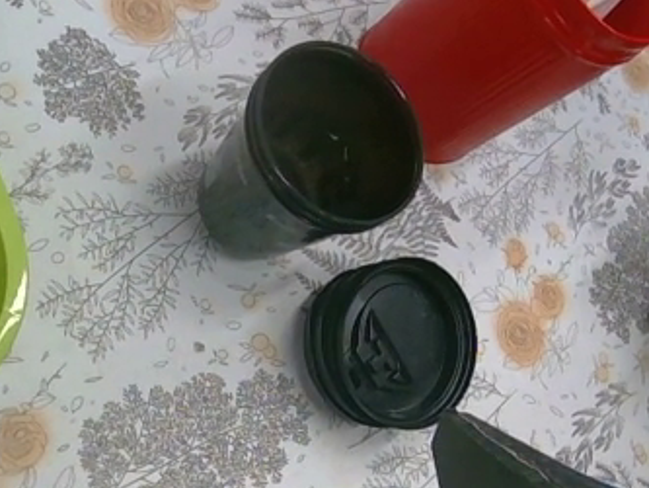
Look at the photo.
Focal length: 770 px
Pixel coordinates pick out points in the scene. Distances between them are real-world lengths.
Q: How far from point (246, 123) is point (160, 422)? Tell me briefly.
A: About 15.5 centimetres apart.
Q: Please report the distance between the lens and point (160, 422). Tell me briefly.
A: Estimated at 37.7 centimetres.
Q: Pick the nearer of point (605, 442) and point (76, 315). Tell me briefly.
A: It's point (76, 315).
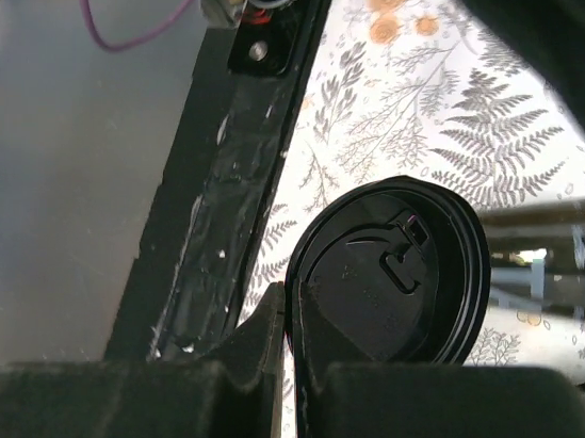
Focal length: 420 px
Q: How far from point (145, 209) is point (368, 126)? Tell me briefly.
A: About 24.2 centimetres apart.
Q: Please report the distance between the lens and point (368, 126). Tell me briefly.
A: Estimated at 38.7 centimetres.
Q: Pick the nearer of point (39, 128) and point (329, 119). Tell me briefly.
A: It's point (329, 119).
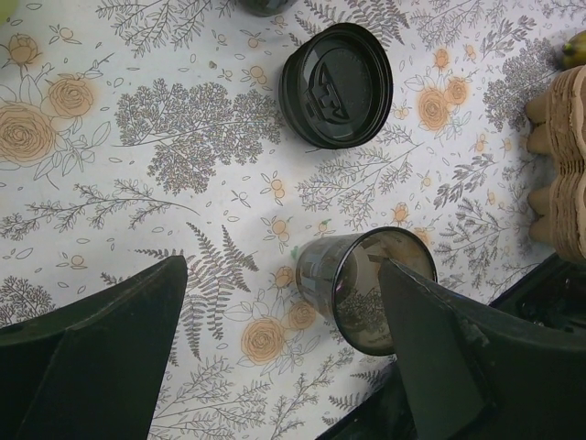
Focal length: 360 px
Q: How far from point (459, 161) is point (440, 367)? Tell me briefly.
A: About 35.4 centimetres apart.
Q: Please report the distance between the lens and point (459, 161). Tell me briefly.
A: Estimated at 39.4 centimetres.
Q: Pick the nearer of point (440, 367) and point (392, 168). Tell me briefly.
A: It's point (440, 367).
